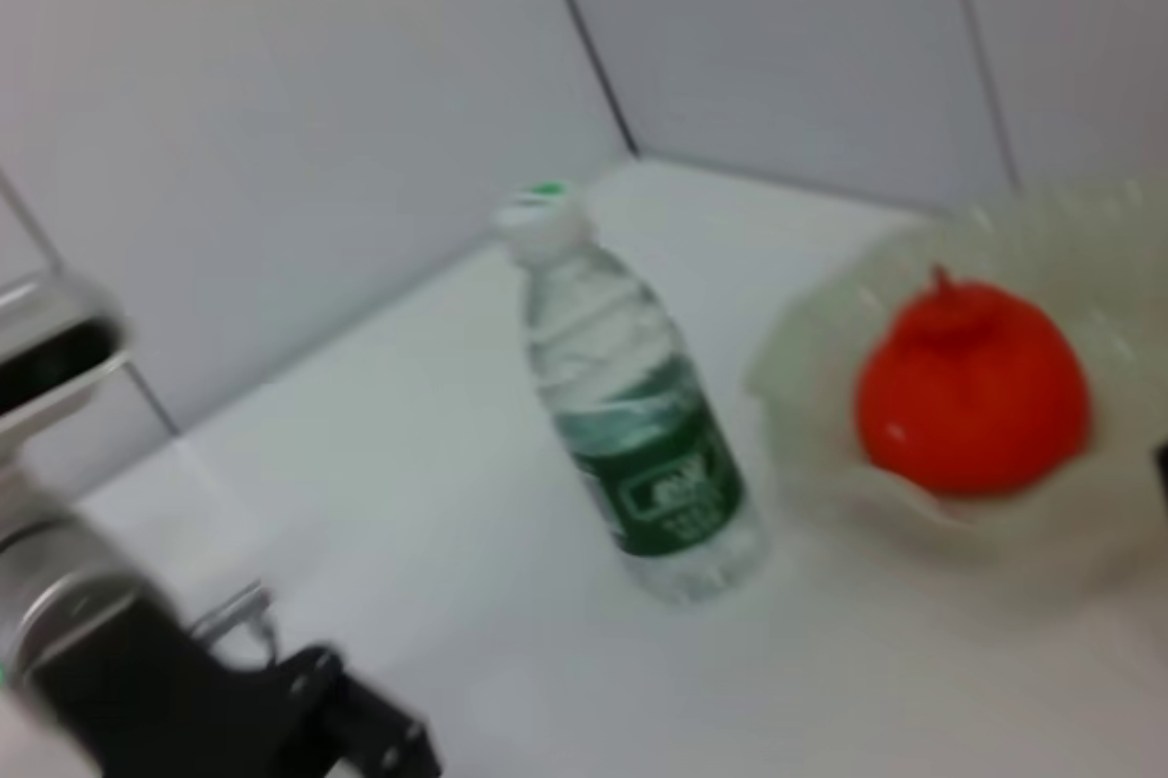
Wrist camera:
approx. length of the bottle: 18.3 centimeters
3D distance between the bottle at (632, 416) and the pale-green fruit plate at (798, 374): 10.1 centimeters
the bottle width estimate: 6.0 centimeters
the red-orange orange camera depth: 48.3 centimeters
